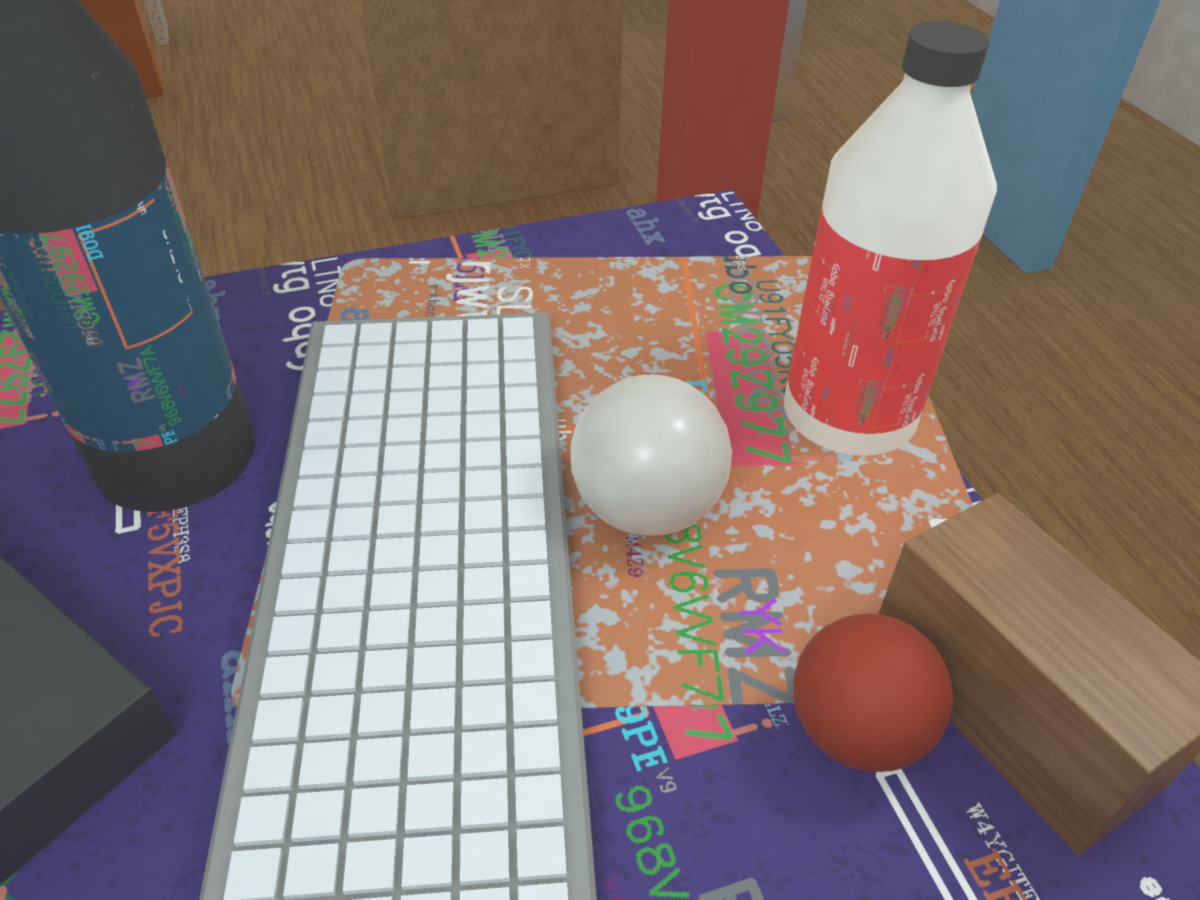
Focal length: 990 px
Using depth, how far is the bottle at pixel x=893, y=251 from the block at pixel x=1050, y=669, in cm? 17.6 centimetres.
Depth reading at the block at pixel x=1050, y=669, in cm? 33.2 centimetres.
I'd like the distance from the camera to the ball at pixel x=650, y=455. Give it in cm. 40.3 centimetres.
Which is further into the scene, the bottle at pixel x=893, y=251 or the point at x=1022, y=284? The point at x=1022, y=284.
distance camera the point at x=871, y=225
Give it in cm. 40.6 centimetres.
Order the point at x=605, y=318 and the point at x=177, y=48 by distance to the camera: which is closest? The point at x=605, y=318.
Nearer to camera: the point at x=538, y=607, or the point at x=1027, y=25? The point at x=538, y=607.
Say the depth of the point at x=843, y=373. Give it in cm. 46.0 centimetres.
